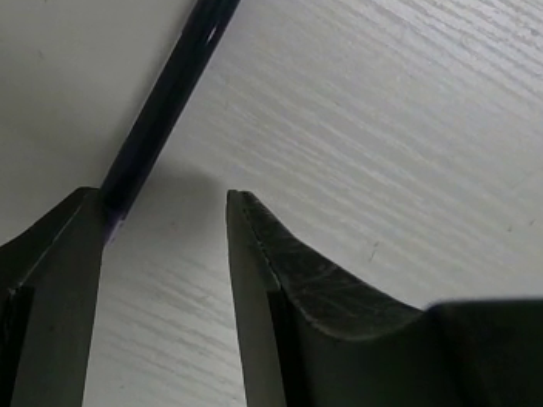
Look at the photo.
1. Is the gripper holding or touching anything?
The left finger appears to be at or touching the end of a slim dark object, but the gripper isn't clearly grasping it.
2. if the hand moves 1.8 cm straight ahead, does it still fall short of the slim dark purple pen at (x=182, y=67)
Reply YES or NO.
YES
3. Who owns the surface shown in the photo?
I can't tell who owns it from the photo.
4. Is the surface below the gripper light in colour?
Yes, it's light.
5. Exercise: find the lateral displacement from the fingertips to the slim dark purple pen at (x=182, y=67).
Right by 0.5 cm
